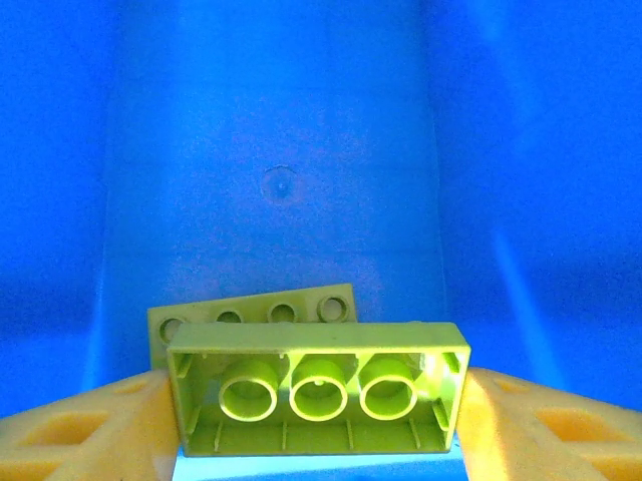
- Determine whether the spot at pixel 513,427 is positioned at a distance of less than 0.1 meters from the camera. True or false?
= true
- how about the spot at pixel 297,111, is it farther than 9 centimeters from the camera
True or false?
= true
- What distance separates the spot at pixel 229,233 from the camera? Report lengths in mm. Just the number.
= 146
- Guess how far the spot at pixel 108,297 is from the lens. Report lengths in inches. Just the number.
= 5.3
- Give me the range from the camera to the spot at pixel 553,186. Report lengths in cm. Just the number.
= 10.3
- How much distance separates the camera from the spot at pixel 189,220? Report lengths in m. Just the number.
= 0.145
